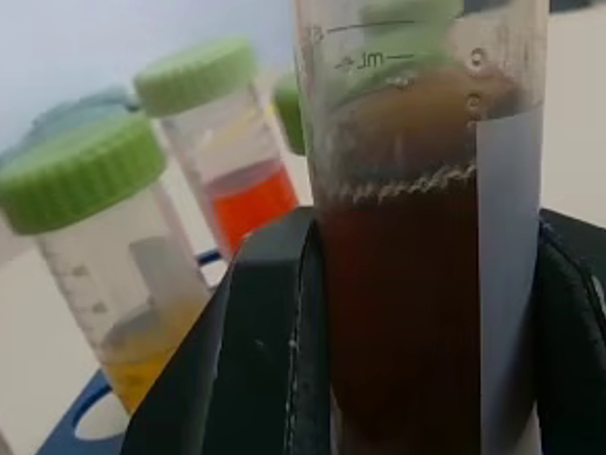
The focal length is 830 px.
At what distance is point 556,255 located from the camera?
8.0 centimetres

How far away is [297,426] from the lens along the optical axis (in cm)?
6.4

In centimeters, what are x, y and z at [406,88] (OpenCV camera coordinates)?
(1.0, -1.3, 7.5)

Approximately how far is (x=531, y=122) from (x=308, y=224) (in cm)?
2.6

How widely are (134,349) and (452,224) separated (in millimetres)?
114

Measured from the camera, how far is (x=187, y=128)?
0.23 meters

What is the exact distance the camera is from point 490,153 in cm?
7.6

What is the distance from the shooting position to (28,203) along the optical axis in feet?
0.54

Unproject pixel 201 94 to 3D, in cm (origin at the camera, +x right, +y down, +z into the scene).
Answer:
(-2.7, -3.7, 22.6)

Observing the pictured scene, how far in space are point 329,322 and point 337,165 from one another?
0.66 inches

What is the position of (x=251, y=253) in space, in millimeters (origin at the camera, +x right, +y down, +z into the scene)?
(-5, 2, 83)

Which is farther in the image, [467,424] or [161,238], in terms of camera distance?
[161,238]

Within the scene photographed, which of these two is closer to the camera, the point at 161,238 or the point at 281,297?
the point at 281,297

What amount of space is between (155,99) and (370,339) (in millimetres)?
157

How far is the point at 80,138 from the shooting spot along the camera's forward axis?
0.580 ft

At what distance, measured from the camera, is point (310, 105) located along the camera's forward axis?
82 millimetres

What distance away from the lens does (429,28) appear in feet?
0.24

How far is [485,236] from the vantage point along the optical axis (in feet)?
0.25

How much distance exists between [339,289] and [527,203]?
2.1cm

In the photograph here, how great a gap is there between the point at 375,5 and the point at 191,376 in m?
0.04
